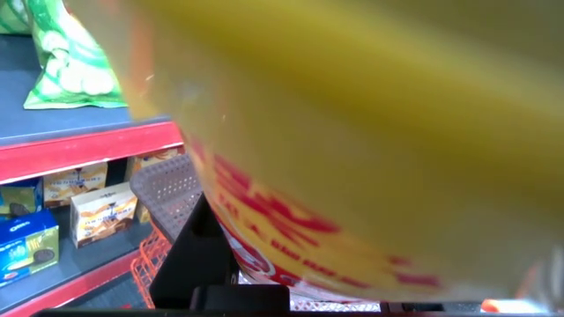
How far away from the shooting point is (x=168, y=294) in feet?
0.236

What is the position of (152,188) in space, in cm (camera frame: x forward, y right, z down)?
(44.2, -19.5, 4.6)

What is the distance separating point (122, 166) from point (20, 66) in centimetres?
32.7

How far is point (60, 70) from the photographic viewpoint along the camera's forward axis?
0.342 metres

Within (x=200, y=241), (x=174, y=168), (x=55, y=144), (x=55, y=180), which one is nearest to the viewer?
(x=200, y=241)

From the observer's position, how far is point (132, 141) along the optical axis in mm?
406

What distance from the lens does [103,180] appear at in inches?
25.75

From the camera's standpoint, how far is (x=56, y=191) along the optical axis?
61.4 centimetres

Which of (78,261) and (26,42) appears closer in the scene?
(26,42)

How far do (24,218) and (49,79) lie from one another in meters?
0.309

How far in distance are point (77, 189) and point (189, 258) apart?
701 mm

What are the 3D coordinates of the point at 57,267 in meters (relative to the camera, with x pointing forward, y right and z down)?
(0.584, -0.452, 0.221)

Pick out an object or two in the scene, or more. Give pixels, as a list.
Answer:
- red wire cart (167, 190)

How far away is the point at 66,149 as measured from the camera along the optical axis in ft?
1.124

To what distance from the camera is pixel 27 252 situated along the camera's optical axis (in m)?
0.512

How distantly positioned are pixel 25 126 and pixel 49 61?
84 millimetres

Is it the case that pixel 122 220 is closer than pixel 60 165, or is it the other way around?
pixel 60 165

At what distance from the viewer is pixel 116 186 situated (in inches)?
24.52
